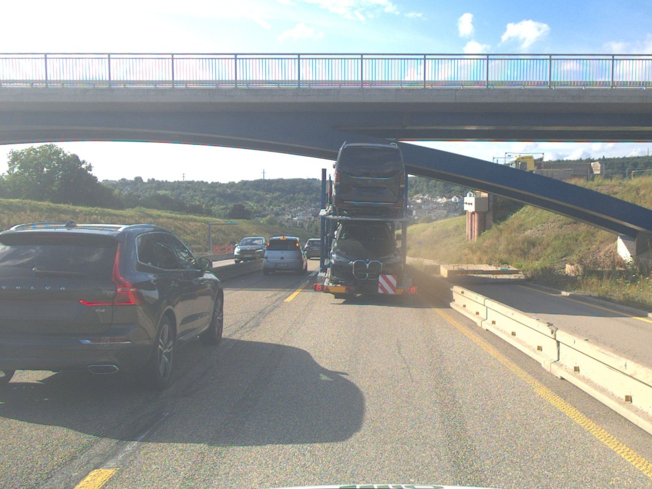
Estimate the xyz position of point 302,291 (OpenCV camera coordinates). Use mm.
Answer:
(-656, 1309, 19072)

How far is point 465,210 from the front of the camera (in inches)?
2530

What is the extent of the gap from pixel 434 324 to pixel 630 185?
37767mm

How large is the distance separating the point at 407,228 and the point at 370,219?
2886 millimetres

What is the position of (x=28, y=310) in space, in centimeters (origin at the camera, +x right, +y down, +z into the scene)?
(-240, 51, 544)

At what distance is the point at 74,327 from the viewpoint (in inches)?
209

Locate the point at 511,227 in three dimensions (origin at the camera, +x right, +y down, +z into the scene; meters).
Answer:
(13.92, -1.20, 48.84)

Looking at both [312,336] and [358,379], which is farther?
[312,336]

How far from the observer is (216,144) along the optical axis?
33850 mm

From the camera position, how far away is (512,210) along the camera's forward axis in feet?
191

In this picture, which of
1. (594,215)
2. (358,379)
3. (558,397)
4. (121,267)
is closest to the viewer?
(121,267)

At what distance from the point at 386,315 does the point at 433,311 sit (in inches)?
54.7

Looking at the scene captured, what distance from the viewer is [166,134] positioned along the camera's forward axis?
3077cm

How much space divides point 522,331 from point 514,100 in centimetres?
1784

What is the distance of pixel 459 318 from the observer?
12.9 meters

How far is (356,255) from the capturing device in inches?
627

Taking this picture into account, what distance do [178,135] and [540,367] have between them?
25425 millimetres

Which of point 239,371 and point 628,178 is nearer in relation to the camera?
point 239,371

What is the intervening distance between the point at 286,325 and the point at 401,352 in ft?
10.3

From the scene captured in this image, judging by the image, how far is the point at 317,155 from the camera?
33.7 metres

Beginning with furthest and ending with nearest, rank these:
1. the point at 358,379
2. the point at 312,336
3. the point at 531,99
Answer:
the point at 531,99 → the point at 312,336 → the point at 358,379

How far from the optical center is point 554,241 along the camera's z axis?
41939 millimetres

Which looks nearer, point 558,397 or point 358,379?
point 558,397
